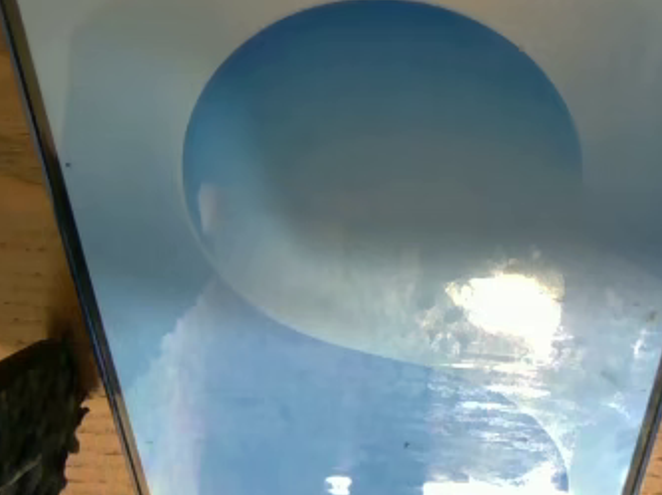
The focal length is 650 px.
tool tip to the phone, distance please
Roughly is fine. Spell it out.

Six centimetres.

